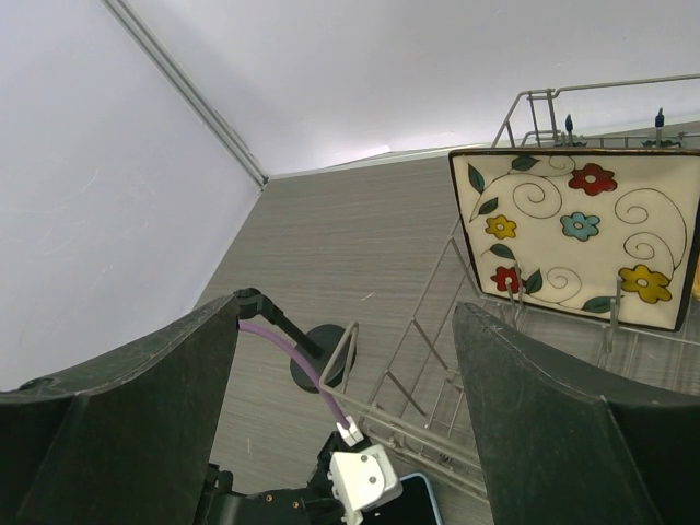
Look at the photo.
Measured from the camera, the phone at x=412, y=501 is 46 centimeters away.
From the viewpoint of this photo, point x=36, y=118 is 74 centimeters away.
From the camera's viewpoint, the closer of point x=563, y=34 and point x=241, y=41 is point x=563, y=34.
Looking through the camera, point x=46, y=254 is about 75 centimeters away.
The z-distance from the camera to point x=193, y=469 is 11 centimeters.
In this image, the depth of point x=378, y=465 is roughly 36 centimeters.
